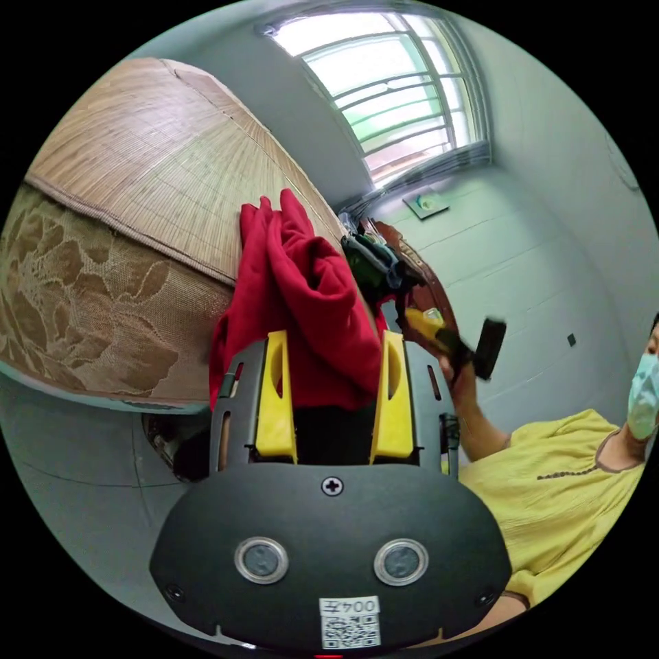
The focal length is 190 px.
[request] From the camera, how far is the point at column 394, row 447?
[reply] Roughly 0.06 m
[request] Range to the point at column 216, row 272?
[reply] Roughly 0.20 m
[request] Work out how far the point at column 329, row 188 is from the camera's viewpoint.
[reply] Roughly 2.15 m
